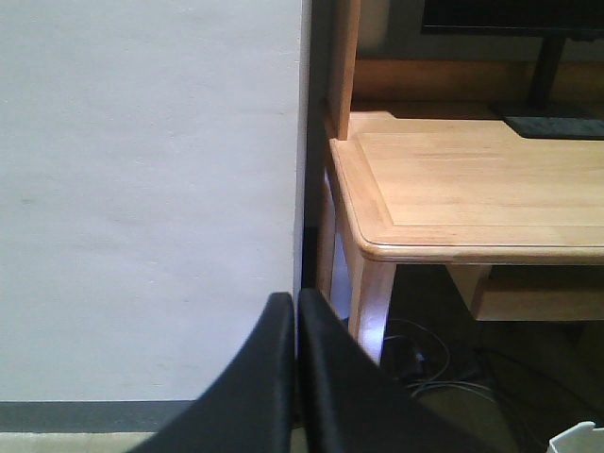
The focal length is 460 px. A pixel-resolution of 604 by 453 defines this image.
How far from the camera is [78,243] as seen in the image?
82.3cm

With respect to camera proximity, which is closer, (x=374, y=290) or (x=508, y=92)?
(x=374, y=290)

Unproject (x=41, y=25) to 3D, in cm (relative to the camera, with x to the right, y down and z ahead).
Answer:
(-33.9, -24.5, 63.7)

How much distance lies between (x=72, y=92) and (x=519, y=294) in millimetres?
656

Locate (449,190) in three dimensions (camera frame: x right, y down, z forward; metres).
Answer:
(0.205, -0.021, 0.607)

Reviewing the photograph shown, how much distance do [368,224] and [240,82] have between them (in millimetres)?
302

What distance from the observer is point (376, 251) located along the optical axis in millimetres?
498

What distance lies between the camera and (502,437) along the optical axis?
3.652 ft

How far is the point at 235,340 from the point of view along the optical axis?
2.823 ft

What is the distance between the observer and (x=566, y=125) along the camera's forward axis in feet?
2.647

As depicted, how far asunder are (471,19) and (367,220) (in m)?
0.414

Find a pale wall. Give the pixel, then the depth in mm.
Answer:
(142, 189), 774 mm

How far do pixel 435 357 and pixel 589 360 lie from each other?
0.434 m

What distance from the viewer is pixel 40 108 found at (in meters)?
0.695

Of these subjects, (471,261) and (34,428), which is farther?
(34,428)

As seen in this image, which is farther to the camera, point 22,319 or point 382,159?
point 22,319

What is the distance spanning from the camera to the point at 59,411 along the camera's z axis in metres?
1.024

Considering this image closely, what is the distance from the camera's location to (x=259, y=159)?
2.471 ft
